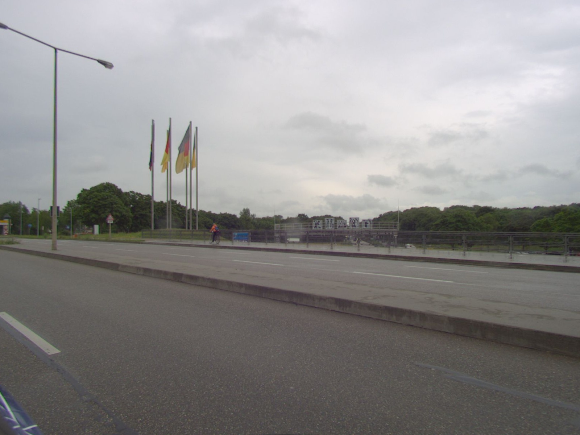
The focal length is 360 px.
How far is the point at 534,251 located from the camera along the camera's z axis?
17.8 meters

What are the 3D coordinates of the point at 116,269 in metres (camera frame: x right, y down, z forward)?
(-5.35, 1.56, 11.14)

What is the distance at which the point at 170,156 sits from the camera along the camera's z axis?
200 ft

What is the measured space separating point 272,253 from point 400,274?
1303 centimetres

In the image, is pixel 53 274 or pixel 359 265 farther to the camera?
pixel 359 265

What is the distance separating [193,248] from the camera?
29.6 meters

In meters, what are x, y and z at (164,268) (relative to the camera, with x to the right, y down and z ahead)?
(-3.44, 1.36, 9.86)

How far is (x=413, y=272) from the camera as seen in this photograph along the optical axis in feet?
40.5

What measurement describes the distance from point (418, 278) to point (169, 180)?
56.5 meters

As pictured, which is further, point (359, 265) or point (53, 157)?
point (53, 157)

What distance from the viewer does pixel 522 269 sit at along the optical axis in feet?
46.9

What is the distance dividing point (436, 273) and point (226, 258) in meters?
10.0

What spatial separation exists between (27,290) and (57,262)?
23.6 feet

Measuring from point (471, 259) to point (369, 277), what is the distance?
8332 mm

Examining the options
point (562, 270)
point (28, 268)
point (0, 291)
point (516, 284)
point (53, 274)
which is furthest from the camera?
point (562, 270)

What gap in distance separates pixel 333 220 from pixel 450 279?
139 ft

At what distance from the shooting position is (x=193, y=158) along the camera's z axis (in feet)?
219

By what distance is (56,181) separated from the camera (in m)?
18.1

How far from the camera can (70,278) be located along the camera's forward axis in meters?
10.0

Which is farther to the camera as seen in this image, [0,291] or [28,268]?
[28,268]

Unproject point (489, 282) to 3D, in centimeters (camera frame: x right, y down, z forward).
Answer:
(536, 169, 975)

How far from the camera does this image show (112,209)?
79.6 metres

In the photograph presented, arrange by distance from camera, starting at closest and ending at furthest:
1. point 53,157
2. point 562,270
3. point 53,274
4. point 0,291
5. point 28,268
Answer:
point 0,291 < point 53,274 < point 28,268 < point 562,270 < point 53,157
